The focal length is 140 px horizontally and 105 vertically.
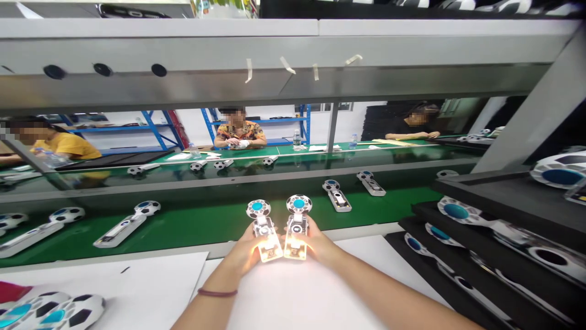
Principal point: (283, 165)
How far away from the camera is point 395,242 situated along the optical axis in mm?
332

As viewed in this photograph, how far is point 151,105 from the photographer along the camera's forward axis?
161.2 centimetres

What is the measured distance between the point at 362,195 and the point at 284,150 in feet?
2.87

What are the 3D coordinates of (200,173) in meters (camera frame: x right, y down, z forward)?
(-0.521, 0.067, 0.906)

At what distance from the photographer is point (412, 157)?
6.254 ft

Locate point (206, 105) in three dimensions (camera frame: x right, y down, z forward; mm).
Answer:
(-709, -739, 1325)

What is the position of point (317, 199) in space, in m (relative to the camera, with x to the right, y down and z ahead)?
(0.136, 0.180, 0.574)

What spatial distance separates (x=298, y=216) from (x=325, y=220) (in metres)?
0.14

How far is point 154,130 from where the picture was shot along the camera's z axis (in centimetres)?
300.1

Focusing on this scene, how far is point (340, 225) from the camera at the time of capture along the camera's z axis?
1.383 feet

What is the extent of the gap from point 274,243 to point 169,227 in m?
0.40

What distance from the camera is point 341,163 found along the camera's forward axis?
1350mm

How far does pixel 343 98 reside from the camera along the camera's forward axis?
957mm

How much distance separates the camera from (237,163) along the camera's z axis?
46.08 inches

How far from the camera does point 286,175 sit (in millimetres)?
779
